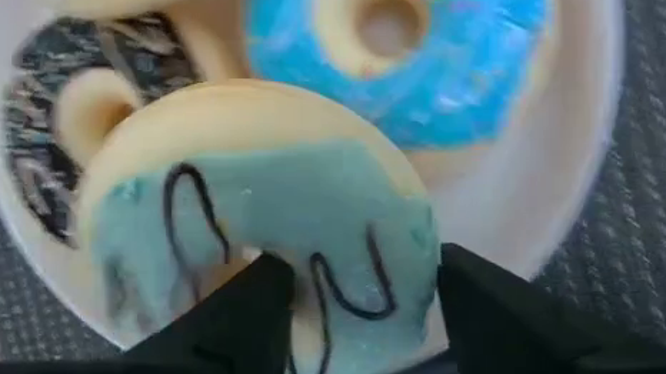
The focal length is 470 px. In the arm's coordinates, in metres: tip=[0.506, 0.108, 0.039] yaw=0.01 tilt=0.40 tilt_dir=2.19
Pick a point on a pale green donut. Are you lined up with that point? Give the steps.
Pale green donut: pixel (277, 200)
Spot straight below the gripper: (367, 260)
Gap right in the picture ≈ -0.014 m
Gap up in the picture ≈ 0.016 m
Picture right, in the arm's axes = (cos(yaw), sin(yaw)) = (cos(0.01), sin(0.01)) = (1.000, 0.010)
Picture up, in the arm's axes = (-sin(yaw), cos(yaw)) = (-0.010, 1.000)
Move = gap right × picture right + gap up × picture up = -0.014 × (1.000, 0.010) + 0.016 × (-0.010, 1.000) = (-0.014, 0.016) m
New position = tip + move = (0.506, 0.108) + (-0.014, 0.016) = (0.492, 0.124) m
Distance to move = √((-0.014)² + 0.016²) = 0.021 m
Lined up (within 0.02 m)? 0.021 ≥ 0.02, so no
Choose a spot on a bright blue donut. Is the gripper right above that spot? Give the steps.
Bright blue donut: pixel (399, 27)
Spot straight below the gripper: (367, 260)
Gap right in the picture ≈ 0.007 m
Gap up in the picture ≈ 0.057 m
Picture right, in the arm's axes = (cos(yaw), sin(yaw)) = (cos(0.01), sin(0.01)) = (1.000, 0.010)
Picture up, in the arm's axes = (-sin(yaw), cos(yaw)) = (-0.010, 1.000)
Move = gap right × picture right + gap up × picture up = 0.007 × (1.000, 0.010) + 0.057 × (-0.010, 1.000) = (0.006, 0.057) m
New position = tip + move = (0.506, 0.108) + (0.006, 0.057) = (0.512, 0.165) m
Distance to move = √(0.006² + 0.057²) = 0.057 m
Lined up (within 0.02 m)? 0.057 ≥ 0.02, so no
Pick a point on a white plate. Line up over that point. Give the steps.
White plate: pixel (579, 193)
Spot straight below the gripper: (367, 260)
Gap right in the picture ≈ 0.051 m
Gap up in the picture ≈ 0.015 m
Picture right, in the arm's axes = (cos(yaw), sin(yaw)) = (cos(0.01), sin(0.01)) = (1.000, 0.010)
Picture up, in the arm's axes = (-sin(yaw), cos(yaw)) = (-0.010, 1.000)
Move = gap right × picture right + gap up × picture up = 0.051 × (1.000, 0.010) + 0.015 × (-0.010, 1.000) = (0.051, 0.016) m
New position = tip + move = (0.506, 0.108) + (0.051, 0.016) = (0.557, 0.124) m
Distance to move = √(0.051² + 0.016²) = 0.053 m
Lined up before moving (within 0.02 m)? 0.053 ≥ 0.02, so no
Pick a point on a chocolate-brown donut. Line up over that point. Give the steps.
Chocolate-brown donut: pixel (77, 136)
Spot straight below the gripper: (367, 260)
Gap right in the picture ≈ -0.084 m
Gap up in the picture ≈ 0.031 m
Picture right, in the arm's axes = (cos(yaw), sin(yaw)) = (cos(0.01), sin(0.01)) = (1.000, 0.010)
Picture up, in the arm's axes = (-sin(yaw), cos(yaw)) = (-0.010, 1.000)
Move = gap right × picture right + gap up × picture up = -0.084 × (1.000, 0.010) + 0.031 × (-0.010, 1.000) = (-0.084, 0.030) m
New position = tip + move = (0.506, 0.108) + (-0.084, 0.030) = (0.422, 0.138) m
Distance to move = √((-0.084)² + 0.030²) = 0.089 m
Lined up before moving (within 0.02 m)? 0.089 ≥ 0.02, so no
